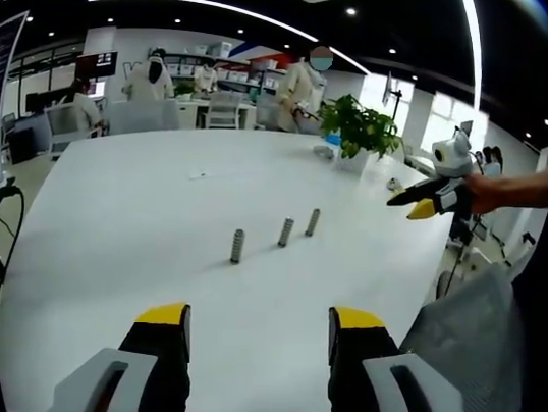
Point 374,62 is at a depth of 4214 millimetres.
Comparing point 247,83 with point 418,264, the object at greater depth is point 247,83.
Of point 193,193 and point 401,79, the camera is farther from point 401,79.
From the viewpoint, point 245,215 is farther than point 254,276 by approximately 140 millimetres.
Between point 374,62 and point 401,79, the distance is 855 millimetres.
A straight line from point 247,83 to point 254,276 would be 5534 millimetres long.
